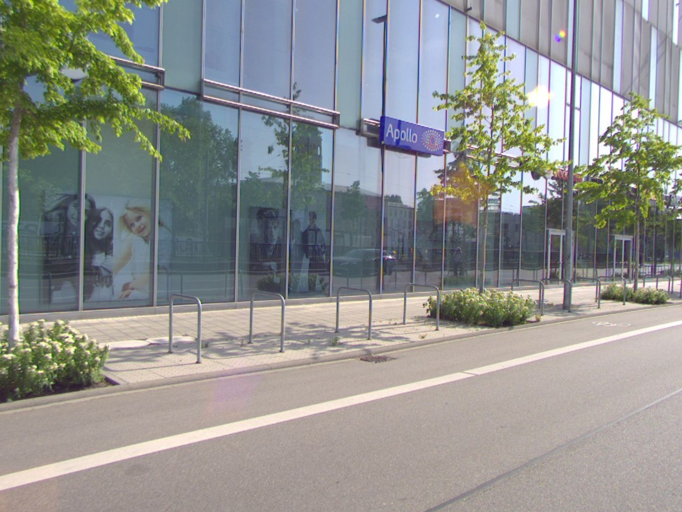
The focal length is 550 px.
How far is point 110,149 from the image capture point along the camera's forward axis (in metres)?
11.5

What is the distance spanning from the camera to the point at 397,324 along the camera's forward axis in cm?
1128

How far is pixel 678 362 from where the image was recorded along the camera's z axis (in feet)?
26.8

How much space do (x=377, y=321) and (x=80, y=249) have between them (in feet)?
21.0

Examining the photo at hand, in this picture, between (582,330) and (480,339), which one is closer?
(480,339)

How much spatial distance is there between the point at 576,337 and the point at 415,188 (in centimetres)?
745

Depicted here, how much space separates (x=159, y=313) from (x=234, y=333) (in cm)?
218

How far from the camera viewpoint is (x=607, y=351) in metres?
9.01

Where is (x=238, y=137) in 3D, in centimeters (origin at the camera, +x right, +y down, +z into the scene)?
(-234, -259, 1227)

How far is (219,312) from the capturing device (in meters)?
11.5

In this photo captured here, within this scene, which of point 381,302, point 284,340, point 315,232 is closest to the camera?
point 284,340

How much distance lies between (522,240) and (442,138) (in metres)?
6.35

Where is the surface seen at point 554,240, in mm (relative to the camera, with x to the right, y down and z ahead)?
(8763, -634, 23214)

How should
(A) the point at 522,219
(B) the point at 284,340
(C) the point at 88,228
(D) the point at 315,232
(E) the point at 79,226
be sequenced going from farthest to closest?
(D) the point at 315,232, (A) the point at 522,219, (C) the point at 88,228, (E) the point at 79,226, (B) the point at 284,340

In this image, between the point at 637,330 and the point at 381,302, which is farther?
the point at 381,302

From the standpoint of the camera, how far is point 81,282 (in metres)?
10.0

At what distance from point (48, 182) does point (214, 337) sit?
4.12 meters

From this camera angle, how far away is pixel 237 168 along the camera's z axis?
1232 centimetres

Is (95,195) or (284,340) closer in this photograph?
(284,340)

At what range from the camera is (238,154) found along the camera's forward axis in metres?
12.3

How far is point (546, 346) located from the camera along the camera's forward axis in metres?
9.45

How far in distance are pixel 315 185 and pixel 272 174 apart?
149cm

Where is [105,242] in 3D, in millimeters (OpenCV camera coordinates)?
(-5045, -284, 11409)
